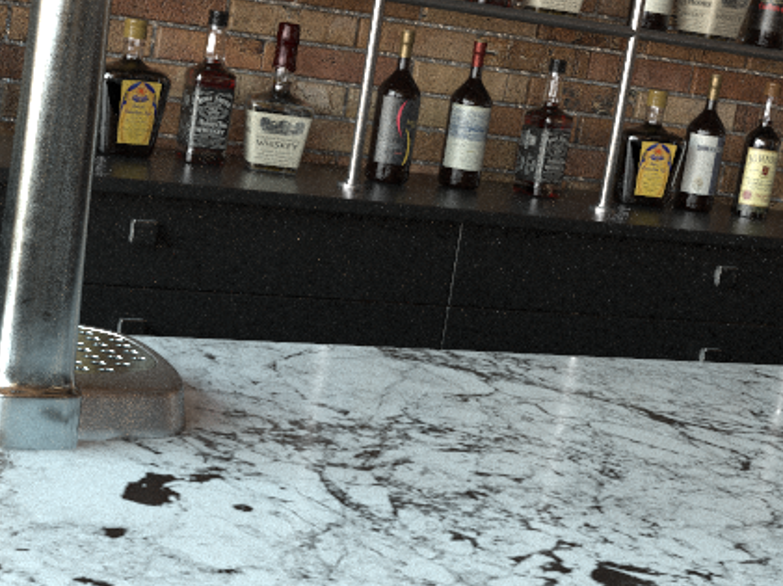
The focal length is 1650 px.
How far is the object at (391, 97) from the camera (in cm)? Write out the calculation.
Edge pixels: (412, 27), (387, 183)
Actual size ≈ 30.7 cm
Size in the image = √((412 - 387)² + (183 - 27)²) = 158 px
Depth = focal length · actual size / size in the image = 1650 · 30.7 / 158 = 320.6 cm
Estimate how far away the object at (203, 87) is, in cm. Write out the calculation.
Edge pixels: (222, 10), (198, 164)
Actual size ≈ 28.8 cm
Size in the image = √((222 - 198)² + (164 - 10)²) = 156 px
Depth = focal length · actual size / size in the image = 1650 · 28.8 / 156 = 304.6 cm
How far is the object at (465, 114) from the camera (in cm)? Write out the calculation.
Edge pixels: (480, 38), (458, 188)
Actual size ≈ 30.4 cm
Size in the image = √((480 - 458)² + (188 - 38)²) = 152 px
Depth = focal length · actual size / size in the image = 1650 · 30.4 / 152 = 330.0 cm
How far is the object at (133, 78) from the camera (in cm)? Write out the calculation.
Edge pixels: (143, 19), (127, 157)
Actual size ≈ 25.2 cm
Size in the image = √((143 - 127)² + (157 - 19)²) = 139 px
Depth = focal length · actual size / size in the image = 1650 · 25.2 / 139 = 299.1 cm
